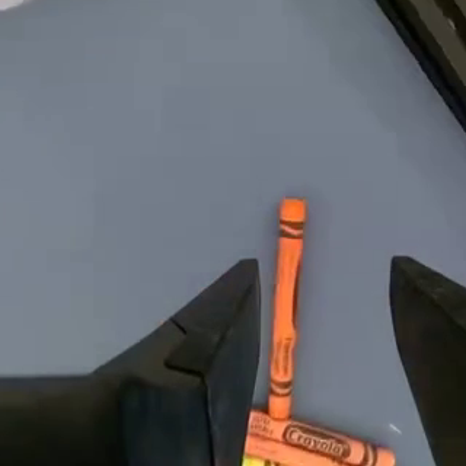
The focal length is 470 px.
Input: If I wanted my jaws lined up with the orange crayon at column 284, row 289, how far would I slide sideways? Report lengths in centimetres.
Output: 0.8 cm to the left.
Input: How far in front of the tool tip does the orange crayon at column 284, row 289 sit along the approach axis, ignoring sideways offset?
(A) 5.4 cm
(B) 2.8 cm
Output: A
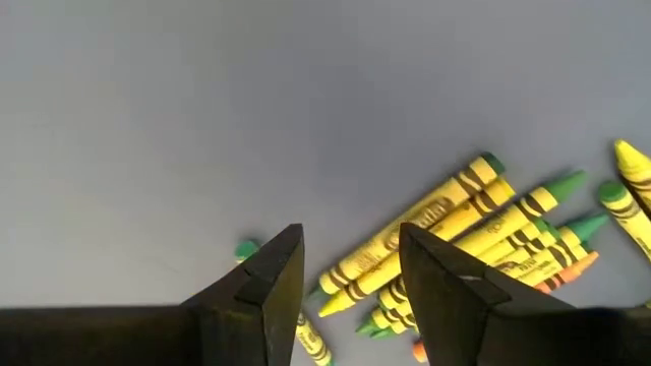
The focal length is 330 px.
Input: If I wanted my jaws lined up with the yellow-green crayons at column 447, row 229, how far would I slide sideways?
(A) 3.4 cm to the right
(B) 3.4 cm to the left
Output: A
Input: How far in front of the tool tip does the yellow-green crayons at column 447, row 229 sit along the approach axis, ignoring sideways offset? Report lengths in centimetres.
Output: 1.1 cm.
